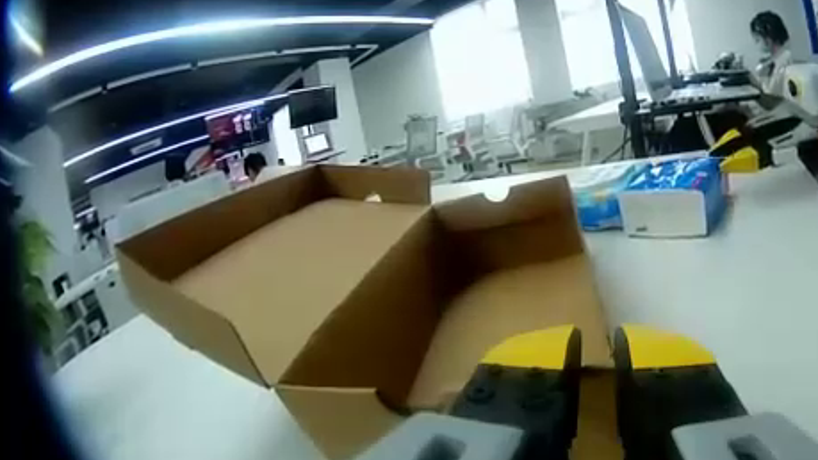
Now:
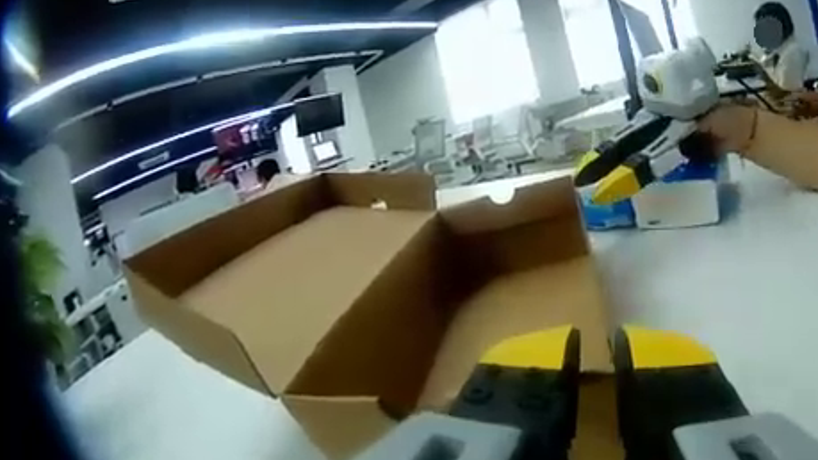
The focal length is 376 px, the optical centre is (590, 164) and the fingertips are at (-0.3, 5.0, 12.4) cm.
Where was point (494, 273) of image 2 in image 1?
[486, 270]
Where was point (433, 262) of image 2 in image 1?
[427, 258]
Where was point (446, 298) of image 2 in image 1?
[439, 293]
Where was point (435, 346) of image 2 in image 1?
[428, 340]
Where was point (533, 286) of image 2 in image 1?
[527, 283]
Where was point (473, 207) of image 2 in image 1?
[467, 204]
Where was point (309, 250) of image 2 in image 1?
[303, 241]
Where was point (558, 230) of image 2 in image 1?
[552, 230]
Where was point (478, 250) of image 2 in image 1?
[471, 247]
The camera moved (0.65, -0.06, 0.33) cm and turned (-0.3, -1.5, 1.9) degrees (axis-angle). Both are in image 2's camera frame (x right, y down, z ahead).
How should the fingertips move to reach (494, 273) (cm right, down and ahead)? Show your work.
Same point in image 1: (486, 270)
Lens distortion: small
With the camera's turn undone = (486, 270) rotated by (0.3, 1.5, -1.9) degrees = (500, 270)
Parallax in x = 500 - 494 = 6 px, too small to triangulate
Depth ≈ 36.2 cm
Right of the camera ≈ -9.7 cm
Down from the camera ≈ 11.1 cm
Offset = (right, down, depth) - fingertips = (-9.7, 11.1, 36.2) - (-0.3, 5.0, 12.4) = (-9.4, 6.1, 23.8) cm
Would the fingertips close on that exact spot? no
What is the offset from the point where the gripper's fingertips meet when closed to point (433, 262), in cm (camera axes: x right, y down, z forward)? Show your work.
Same point in image 1: (427, 258)
Lens distortion: too large to triangulate
Depth ≈ 30.6 cm
Right of the camera ≈ -13.9 cm
Down from the camera ≈ 8.8 cm
Offset = (right, down, depth) - fingertips = (-13.9, 8.8, 30.6) - (-0.3, 5.0, 12.4) = (-13.6, 3.8, 18.2) cm
Would the fingertips close on that exact spot? no
